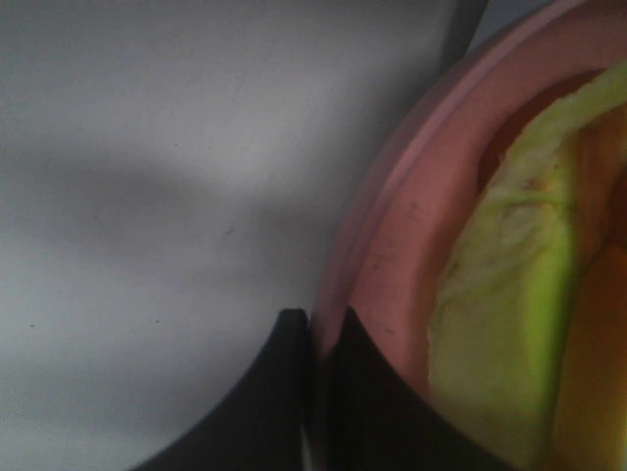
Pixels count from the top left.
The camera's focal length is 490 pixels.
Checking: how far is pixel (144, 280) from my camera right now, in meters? 0.182
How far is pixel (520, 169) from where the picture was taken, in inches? 4.8
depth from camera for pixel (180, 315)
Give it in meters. 0.192
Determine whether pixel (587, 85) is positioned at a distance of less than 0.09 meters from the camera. no
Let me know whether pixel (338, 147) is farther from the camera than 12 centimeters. yes
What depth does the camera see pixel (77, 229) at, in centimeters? 16.8
